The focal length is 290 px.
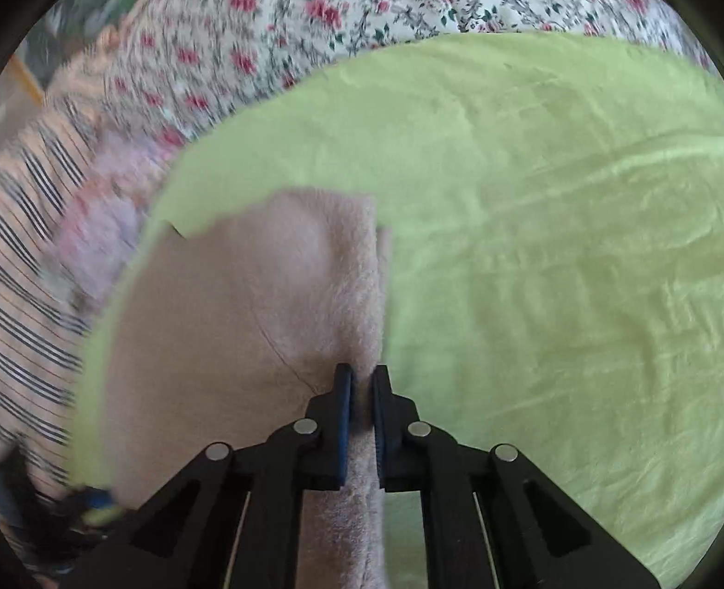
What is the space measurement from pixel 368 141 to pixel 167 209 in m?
0.369

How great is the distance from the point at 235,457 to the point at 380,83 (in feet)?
1.120

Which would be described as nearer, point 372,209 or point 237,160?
point 372,209

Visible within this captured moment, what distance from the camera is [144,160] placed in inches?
16.21

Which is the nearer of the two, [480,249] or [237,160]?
[480,249]

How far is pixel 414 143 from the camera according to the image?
0.216m

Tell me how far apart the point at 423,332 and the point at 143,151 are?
2.116 ft

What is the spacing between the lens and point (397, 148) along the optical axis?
0.723 ft

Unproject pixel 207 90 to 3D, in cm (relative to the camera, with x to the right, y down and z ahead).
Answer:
(-26.2, -35.0, 33.8)

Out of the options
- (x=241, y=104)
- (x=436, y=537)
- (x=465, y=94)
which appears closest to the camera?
(x=436, y=537)

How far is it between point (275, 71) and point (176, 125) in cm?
25.8

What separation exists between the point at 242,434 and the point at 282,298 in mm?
66

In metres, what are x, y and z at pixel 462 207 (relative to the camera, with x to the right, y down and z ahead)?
(0.068, -0.059, 0.179)

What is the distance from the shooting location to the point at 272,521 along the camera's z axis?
0.042 m

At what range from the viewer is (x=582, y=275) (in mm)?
120

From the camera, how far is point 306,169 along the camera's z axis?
255mm

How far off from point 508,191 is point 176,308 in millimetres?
237

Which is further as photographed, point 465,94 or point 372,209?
point 465,94

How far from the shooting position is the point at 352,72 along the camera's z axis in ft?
0.895

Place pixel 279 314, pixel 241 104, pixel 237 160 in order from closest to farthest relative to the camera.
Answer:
pixel 279 314 < pixel 237 160 < pixel 241 104

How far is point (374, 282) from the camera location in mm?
127

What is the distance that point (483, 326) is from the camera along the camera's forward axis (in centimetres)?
13.6

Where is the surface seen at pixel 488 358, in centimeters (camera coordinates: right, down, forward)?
(6.1, 3.1, 12.6)
